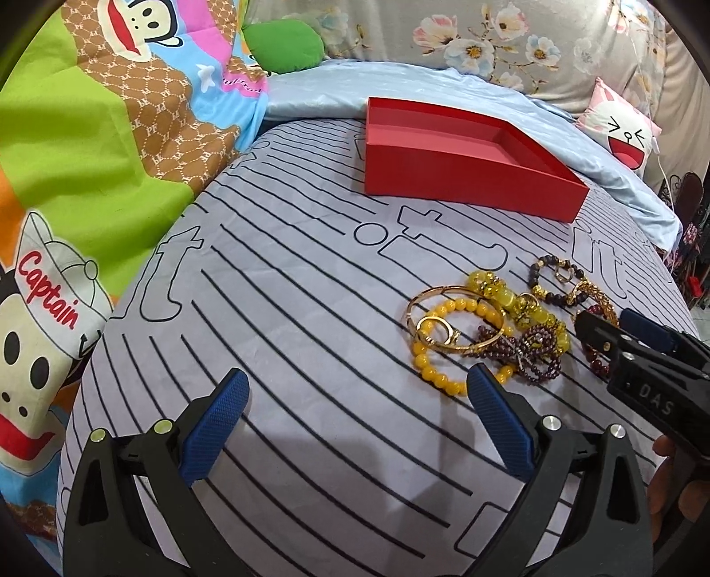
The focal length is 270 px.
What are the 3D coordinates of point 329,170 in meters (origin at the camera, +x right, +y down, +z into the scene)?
(-0.027, -0.123, 0.265)

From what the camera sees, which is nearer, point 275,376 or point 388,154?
point 275,376

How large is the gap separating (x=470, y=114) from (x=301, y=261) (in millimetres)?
385

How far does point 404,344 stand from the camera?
0.472 ft

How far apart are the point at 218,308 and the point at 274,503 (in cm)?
11.4

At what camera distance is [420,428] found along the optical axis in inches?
4.49

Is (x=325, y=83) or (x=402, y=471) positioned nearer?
(x=402, y=471)

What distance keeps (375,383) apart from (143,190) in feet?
0.937

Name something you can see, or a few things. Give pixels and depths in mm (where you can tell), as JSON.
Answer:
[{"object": "pink cartoon pillow", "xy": [621, 129]}, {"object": "yellow bead bracelet", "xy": [444, 306]}, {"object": "green plush", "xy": [283, 45]}, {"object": "brown bead bracelet", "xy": [539, 266]}, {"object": "light blue sheet", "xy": [444, 89], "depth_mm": 548}, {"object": "empty red box", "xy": [465, 177], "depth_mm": 211}]

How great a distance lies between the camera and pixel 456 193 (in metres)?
0.225

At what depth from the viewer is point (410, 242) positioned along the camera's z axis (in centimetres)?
19.5

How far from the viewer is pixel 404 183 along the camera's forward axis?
0.729 feet

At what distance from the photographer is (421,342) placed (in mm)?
138

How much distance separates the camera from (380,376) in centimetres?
13.2

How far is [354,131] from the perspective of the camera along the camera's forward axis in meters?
0.357

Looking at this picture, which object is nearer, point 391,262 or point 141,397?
point 141,397

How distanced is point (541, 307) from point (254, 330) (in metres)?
0.179

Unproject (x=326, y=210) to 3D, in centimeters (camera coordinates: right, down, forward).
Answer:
(-2.4, -6.5, 21.8)
